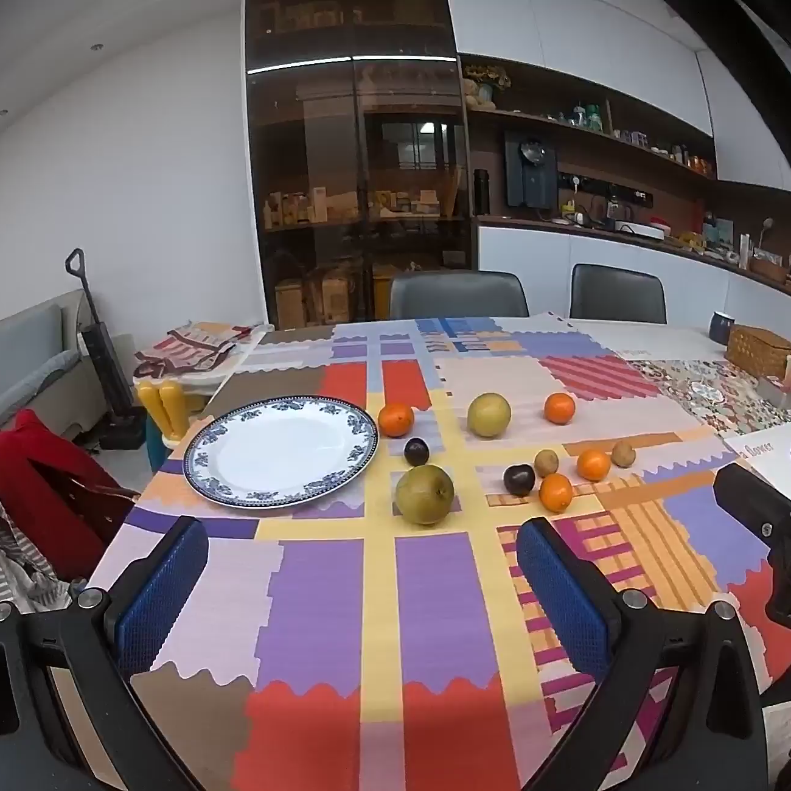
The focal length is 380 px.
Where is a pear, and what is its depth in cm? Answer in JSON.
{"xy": [425, 494], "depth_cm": 27.9}
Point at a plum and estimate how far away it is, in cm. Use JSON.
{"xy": [417, 452], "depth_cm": 36.4}
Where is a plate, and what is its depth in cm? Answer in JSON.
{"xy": [221, 481], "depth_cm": 35.0}
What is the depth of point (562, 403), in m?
0.403
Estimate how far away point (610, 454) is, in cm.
34.4
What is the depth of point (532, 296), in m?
1.293
